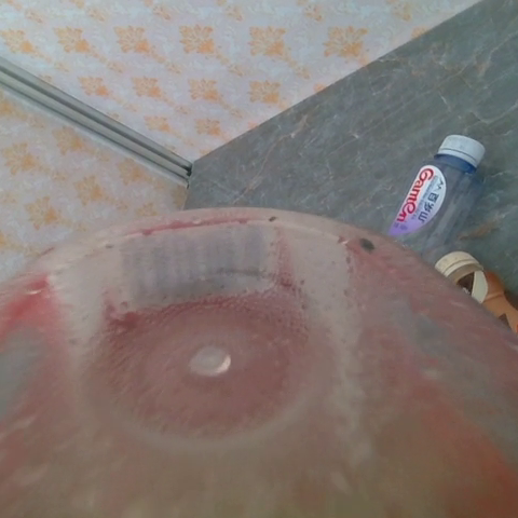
Input: Does the blue-labelled bottle near (442, 194) come before or after the image centre in a left-to-right scan?
Output: after
Input: From the camera's perspective, if the gripper moves sideways to knock the blue-labelled bottle near (442, 194) aside, is the gripper side closest to the blue-labelled bottle near (442, 194) its right or left?
Output: right
